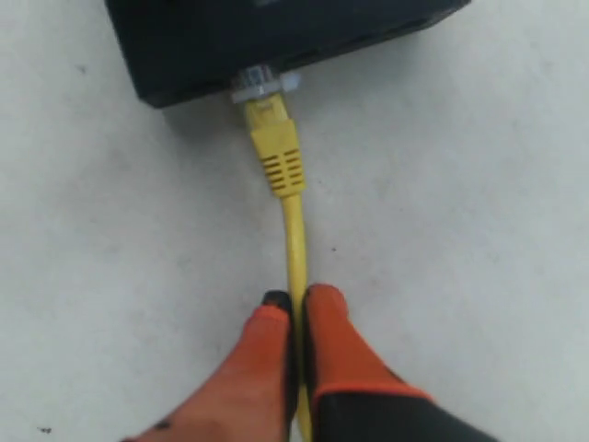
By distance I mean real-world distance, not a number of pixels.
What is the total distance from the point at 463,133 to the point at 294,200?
70 mm

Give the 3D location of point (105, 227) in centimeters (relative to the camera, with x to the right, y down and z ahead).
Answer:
(-5.7, 0.8, 13.7)

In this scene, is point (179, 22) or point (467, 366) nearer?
point (179, 22)

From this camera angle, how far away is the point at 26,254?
0.14 metres

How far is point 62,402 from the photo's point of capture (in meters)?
0.14

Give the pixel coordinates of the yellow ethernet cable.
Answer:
(293, 231)

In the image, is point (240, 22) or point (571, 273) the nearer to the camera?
point (240, 22)

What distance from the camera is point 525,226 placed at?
6.23 inches

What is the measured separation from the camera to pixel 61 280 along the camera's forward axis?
13.8cm

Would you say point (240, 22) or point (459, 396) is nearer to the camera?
point (240, 22)

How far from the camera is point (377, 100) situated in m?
0.14

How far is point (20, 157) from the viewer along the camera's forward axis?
131 millimetres

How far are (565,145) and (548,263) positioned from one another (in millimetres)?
41

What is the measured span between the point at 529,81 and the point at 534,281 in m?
0.07

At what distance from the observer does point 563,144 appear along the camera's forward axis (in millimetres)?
156

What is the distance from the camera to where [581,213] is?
0.529ft

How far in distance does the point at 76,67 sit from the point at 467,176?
125 millimetres

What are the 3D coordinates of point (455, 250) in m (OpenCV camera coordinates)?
(0.055, 0.017, 0.155)

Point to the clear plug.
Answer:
[262,85]
